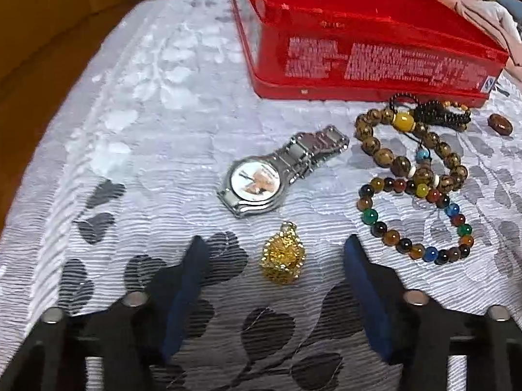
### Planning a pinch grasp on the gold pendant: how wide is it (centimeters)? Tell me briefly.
Best guess: 2 centimeters.

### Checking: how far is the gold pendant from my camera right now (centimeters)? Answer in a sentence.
Its depth is about 12 centimeters.

